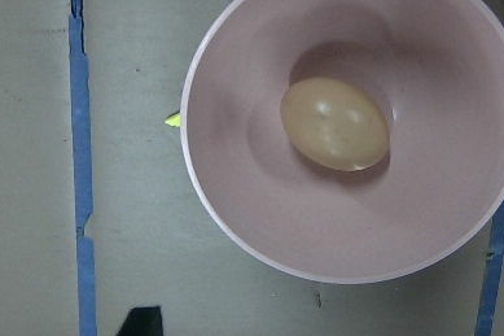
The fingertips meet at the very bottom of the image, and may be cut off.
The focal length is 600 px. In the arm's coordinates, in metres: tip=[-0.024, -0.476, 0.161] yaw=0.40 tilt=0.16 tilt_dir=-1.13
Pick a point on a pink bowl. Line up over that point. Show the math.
Pink bowl: at (385, 24)
Going straight down, the gripper lands at: (319, 150)
Gap right in the picture: about 0.034 m
Gap up in the picture: about 0.057 m
Picture right, in the arm's axes = (cos(yaw), sin(yaw)) = (cos(0.40), sin(0.40)) = (0.921, 0.389)
Picture up, in the arm's axes = (-sin(yaw), cos(yaw)) = (-0.389, 0.921)
Move = gap right * picture right + gap up * picture up = 0.034 * (0.921, 0.389) + 0.057 * (-0.389, 0.921) = (0.009, 0.066) m
Target = tip + move = (-0.024, -0.476) + (0.009, 0.066) = (-0.015, -0.410) m
Length of the move = sqrt(0.009^2 + 0.066^2) = 0.067 m
Already lined up (within 0.02 m)? 0.067 >= 0.02, so no
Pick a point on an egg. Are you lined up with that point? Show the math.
Egg: at (336, 125)
Going straight down, the gripper lands at: (319, 150)
Gap right in the picture: about 0.009 m
Gap up in the picture: about 0.013 m
Picture right, in the arm's axes = (cos(yaw), sin(yaw)) = (cos(0.40), sin(0.40)) = (0.921, 0.389)
Picture up, in the arm's axes = (-sin(yaw), cos(yaw)) = (-0.389, 0.921)
Move = gap right * picture right + gap up * picture up = 0.009 * (0.921, 0.389) + 0.013 * (-0.389, 0.921) = (0.003, 0.015) m
Target = tip + move = (-0.024, -0.476) + (0.003, 0.015) = (-0.021, -0.461) m
Length of the move = sqrt(0.003^2 + 0.015^2) = 0.015 m
Lined up (within 0.02 m)? 0.015 < 0.02, so yes
